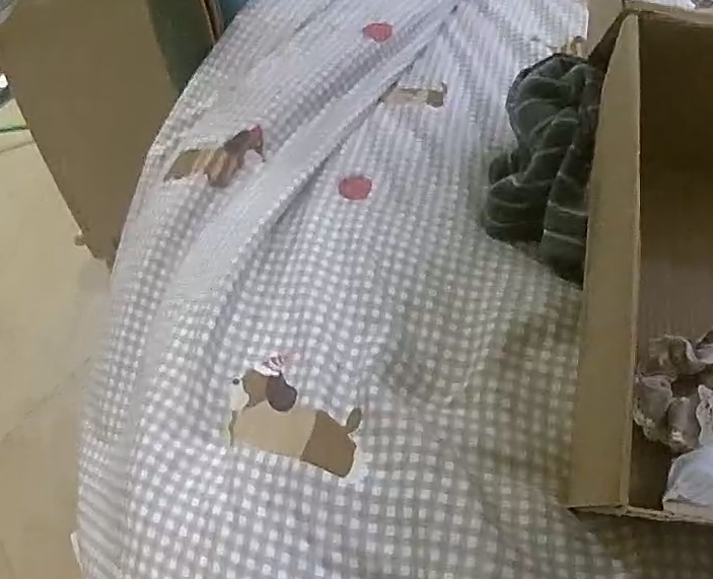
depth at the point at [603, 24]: 0.269 m.
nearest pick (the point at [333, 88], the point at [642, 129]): The point at [642, 129].
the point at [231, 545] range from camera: 0.238 m.
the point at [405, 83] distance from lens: 0.459 m.
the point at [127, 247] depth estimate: 0.417 m.
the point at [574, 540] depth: 0.211 m.
